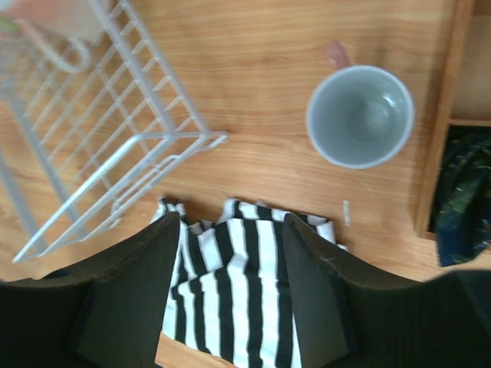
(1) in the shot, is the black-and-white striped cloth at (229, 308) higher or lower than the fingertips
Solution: lower
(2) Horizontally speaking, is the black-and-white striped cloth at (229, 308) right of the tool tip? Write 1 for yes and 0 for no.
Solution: 0
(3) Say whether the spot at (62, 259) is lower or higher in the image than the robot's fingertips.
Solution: lower
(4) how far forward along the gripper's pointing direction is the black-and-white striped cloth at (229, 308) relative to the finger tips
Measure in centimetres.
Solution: 3.7 centimetres
